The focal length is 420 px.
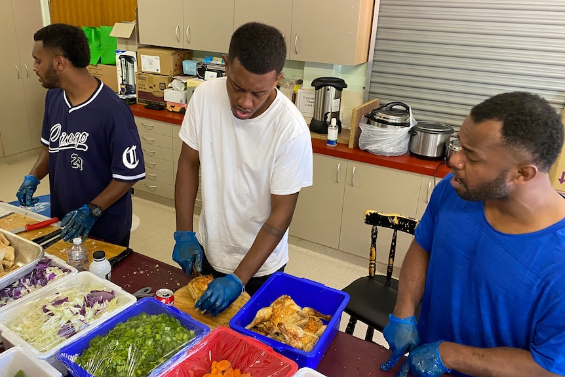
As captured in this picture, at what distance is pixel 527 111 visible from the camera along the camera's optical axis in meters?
1.02

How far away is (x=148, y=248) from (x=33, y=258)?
2.01 meters

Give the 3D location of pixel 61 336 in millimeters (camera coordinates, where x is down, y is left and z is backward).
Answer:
(387, 578, -1109)

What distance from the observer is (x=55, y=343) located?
1.08 meters

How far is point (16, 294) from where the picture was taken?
129 cm

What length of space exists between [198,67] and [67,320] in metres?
2.96

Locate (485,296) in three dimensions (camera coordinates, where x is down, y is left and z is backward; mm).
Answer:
(304, -575, -1203)

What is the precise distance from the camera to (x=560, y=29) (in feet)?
8.91

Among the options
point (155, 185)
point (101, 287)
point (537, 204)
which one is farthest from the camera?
point (155, 185)

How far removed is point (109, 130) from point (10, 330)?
3.00ft

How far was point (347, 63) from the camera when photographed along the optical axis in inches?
122

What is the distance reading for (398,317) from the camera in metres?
1.39

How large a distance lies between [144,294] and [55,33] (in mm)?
1221

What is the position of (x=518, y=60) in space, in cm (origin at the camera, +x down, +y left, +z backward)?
(-86, -159, -287)

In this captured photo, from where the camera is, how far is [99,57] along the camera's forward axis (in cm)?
447

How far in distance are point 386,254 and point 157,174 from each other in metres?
2.23

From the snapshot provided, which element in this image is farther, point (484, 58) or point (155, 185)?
point (155, 185)

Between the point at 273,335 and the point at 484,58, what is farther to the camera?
the point at 484,58

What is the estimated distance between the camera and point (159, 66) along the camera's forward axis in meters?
3.93

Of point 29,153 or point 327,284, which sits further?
point 29,153

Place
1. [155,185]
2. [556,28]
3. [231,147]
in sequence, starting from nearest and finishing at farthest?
1. [231,147]
2. [556,28]
3. [155,185]

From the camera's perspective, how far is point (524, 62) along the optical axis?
2.86 meters

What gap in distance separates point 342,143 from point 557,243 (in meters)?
2.23
